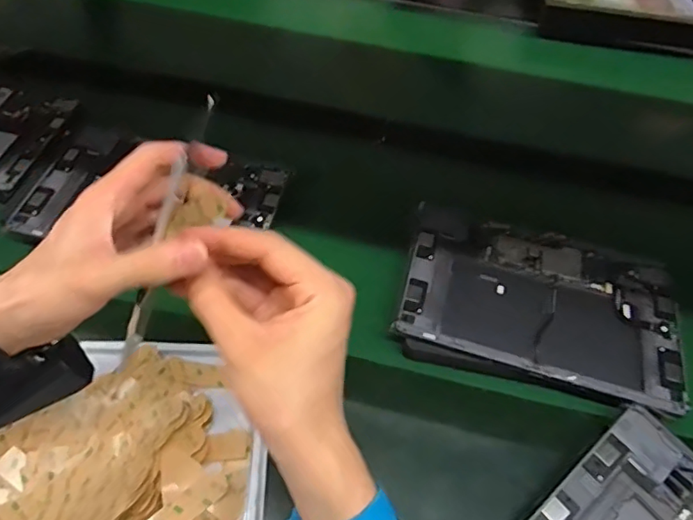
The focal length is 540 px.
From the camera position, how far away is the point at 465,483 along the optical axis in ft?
1.489

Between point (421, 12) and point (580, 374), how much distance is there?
68.0cm

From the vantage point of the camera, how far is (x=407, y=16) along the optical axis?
0.927 metres

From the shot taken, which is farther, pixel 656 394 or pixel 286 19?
pixel 286 19

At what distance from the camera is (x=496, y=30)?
0.898 m

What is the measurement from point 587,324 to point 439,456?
0.195 meters

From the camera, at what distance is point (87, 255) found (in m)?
0.278

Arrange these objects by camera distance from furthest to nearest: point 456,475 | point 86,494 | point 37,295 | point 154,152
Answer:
1. point 456,475
2. point 86,494
3. point 154,152
4. point 37,295

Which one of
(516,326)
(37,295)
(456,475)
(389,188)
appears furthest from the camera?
(389,188)

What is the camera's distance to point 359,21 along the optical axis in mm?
939

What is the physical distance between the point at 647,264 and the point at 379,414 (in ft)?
1.055

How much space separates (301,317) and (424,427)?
0.786 ft

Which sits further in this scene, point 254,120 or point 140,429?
point 254,120

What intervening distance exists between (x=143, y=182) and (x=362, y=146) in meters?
0.407

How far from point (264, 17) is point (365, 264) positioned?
1.946 ft

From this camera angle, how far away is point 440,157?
69.4 cm

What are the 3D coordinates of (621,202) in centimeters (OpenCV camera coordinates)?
(33.9, -7.3, 68.6)

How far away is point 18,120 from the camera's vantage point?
2.010 feet

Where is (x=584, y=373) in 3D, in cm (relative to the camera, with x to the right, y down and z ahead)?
(20.9, 9.9, 49.7)

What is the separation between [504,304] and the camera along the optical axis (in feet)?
1.759

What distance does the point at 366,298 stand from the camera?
0.542 meters

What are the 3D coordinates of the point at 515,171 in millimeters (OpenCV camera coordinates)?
(214, -114, 699)

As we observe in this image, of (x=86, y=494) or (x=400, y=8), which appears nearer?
(x=86, y=494)
